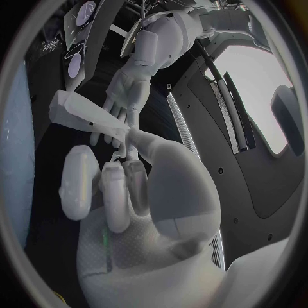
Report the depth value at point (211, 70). 0.37 m.
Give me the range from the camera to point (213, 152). Depth: 1.19 m.
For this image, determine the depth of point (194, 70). Roughly 1.83 m.
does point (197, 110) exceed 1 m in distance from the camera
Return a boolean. true
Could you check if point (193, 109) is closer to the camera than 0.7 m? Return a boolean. false
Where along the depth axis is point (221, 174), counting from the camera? It's about 1.03 m away.
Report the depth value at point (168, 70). About 2.02 m from the camera.
